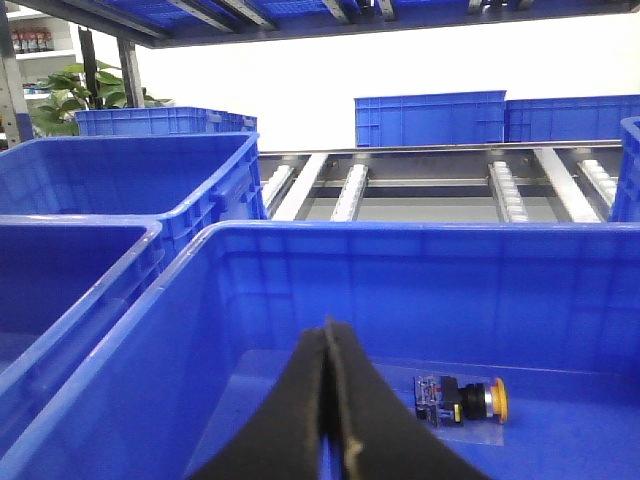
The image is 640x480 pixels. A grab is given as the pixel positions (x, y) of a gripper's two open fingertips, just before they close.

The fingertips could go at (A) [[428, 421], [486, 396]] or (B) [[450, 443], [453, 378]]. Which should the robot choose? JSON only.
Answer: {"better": "B", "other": "finger_hits_object"}

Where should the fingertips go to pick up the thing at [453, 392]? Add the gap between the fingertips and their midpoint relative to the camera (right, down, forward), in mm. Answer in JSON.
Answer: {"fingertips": [[409, 400], [510, 411]], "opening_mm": 90, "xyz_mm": [132, 165, 462]}

